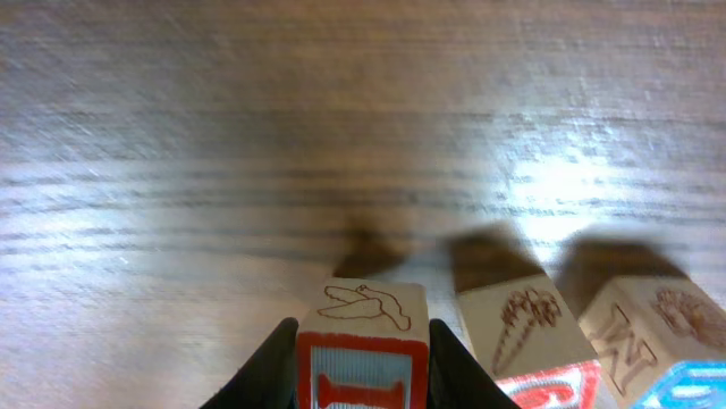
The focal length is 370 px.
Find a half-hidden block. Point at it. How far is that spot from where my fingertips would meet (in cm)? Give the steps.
Where the fingertips would meet: pixel (358, 338), depth ≈ 9.5 cm
Half-hidden block: pixel (361, 347), depth ≈ 7.7 cm
Ahead = object depth - fingertip depth = 7.7 - 9.5 = -1.8 cm
Right of the fingertips ≈ 0.1 cm
Down from the fingertips ≈ -0.5 cm
Total distance = √(ahead² + right² + down²) = √((-1.8)² + 0.1² + (-0.5)²) = 1.9 cm
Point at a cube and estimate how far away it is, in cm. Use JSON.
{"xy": [535, 353], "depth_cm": 9.8}
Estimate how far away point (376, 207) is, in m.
0.10
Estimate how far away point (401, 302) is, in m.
0.09
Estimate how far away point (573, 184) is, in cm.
9.8
